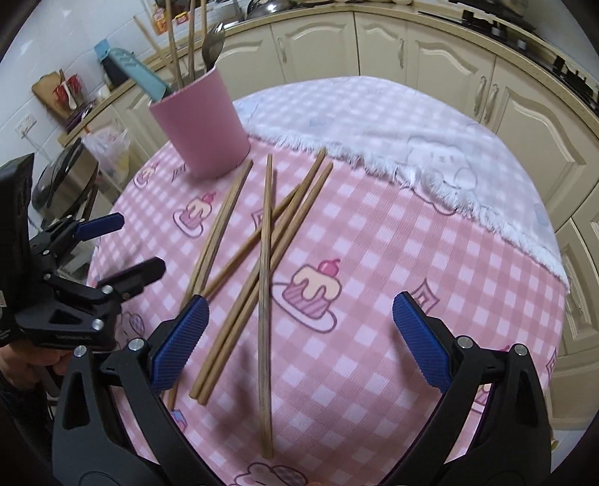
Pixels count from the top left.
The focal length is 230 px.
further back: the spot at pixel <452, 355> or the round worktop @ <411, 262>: The round worktop @ <411, 262>.
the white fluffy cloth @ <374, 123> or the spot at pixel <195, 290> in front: The spot at pixel <195, 290>.
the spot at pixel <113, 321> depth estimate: 0.090 m.
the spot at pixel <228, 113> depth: 0.208 m.
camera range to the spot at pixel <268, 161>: 0.232 m.
